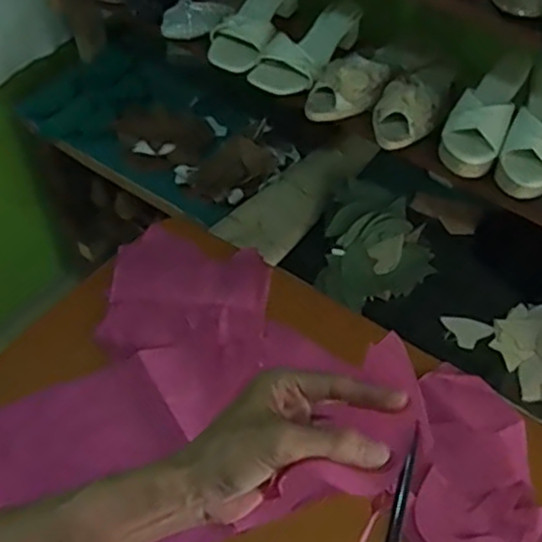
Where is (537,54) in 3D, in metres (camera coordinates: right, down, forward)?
(0.392, -0.317, 0.975)

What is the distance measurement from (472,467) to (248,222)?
551mm

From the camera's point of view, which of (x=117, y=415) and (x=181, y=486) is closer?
(x=181, y=486)

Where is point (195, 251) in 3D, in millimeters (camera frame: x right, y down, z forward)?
(-112, -28, 1015)

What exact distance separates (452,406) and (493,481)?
108 millimetres

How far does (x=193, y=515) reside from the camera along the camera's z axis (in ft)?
1.39

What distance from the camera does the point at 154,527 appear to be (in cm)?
42.1

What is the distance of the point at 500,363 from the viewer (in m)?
1.06

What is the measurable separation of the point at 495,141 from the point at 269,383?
24.32 inches

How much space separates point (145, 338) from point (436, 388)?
402mm

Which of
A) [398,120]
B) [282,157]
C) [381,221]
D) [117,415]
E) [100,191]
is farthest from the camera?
[100,191]

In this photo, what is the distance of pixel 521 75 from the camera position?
97.4cm

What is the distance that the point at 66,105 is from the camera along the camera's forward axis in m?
1.39

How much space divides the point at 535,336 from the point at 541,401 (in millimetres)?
103

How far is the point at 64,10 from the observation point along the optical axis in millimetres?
1447

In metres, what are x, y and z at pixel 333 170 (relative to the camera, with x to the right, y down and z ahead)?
(0.109, -0.172, 1.148)

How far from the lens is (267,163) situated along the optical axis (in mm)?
1237

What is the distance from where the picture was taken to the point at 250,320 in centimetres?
94.4

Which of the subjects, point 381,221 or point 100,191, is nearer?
point 381,221

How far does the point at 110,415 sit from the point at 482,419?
485 millimetres

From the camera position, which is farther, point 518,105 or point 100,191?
point 100,191

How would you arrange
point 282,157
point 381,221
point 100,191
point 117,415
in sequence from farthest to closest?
1. point 100,191
2. point 282,157
3. point 381,221
4. point 117,415

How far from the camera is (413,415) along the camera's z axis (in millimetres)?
432
